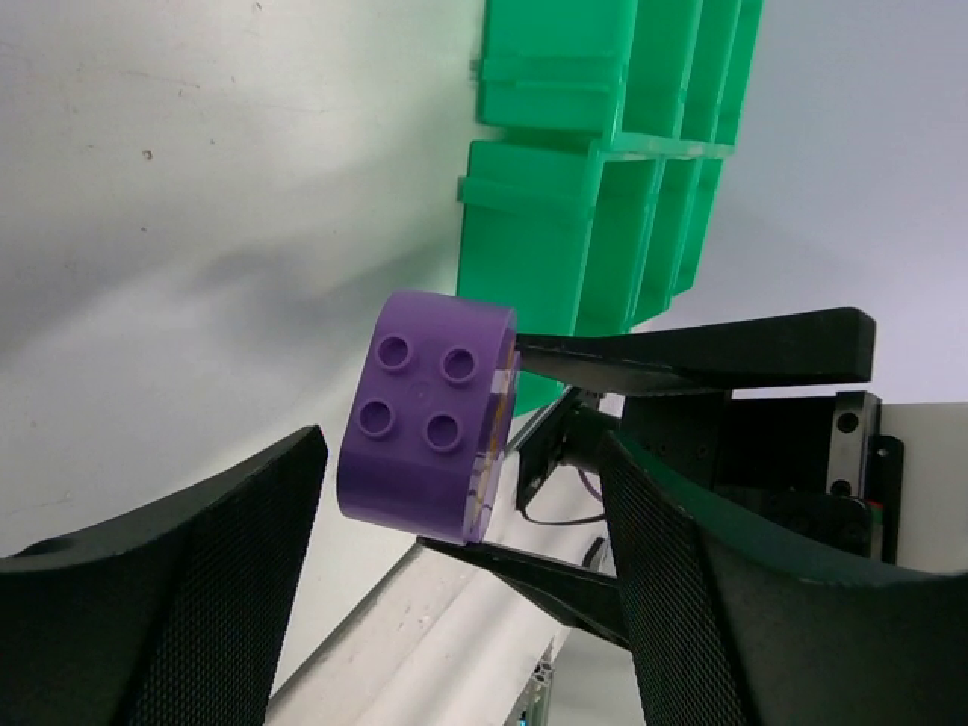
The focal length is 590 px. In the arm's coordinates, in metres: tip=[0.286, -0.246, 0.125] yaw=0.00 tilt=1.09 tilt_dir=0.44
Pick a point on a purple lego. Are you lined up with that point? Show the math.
Purple lego: at (425, 439)
Where the gripper would land, going straight down: (172, 335)
Offset right in the image ~ -0.016 m, ignoring height (the point only appears right of the landing spot because of the viewpoint)
Offset up in the image ~ 0.010 m, ignoring height (the point only appears below the landing spot because of the viewpoint)
Image right, in the arm's axes = (cos(yaw), sin(yaw)) = (cos(0.00), sin(0.00)) = (1.000, 0.000)
Image up, in the arm's axes = (-sin(yaw), cos(yaw)) = (0.000, 1.000)
Move = offset right * image right + offset up * image up = -0.016 * (1.000, 0.000) + 0.010 * (0.000, 1.000) = (-0.016, 0.010) m
Target = tip + move = (0.286, -0.246) + (-0.016, 0.010) = (0.270, -0.236) m
Length of the move = sqrt((-0.016)**2 + 0.010**2) = 0.019 m
Lined up (within 0.02 m)? 0.019 < 0.02, so yes
